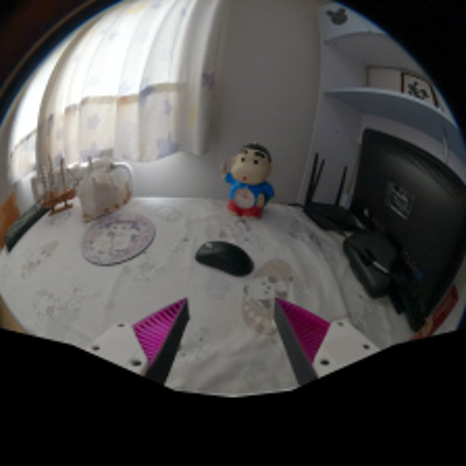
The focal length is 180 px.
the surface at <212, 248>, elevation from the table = 2.9 cm
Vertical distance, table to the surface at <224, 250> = 3.2 cm
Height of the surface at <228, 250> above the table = 3.3 cm
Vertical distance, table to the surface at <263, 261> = 0.0 cm
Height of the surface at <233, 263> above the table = 2.0 cm
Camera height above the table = 28.1 cm
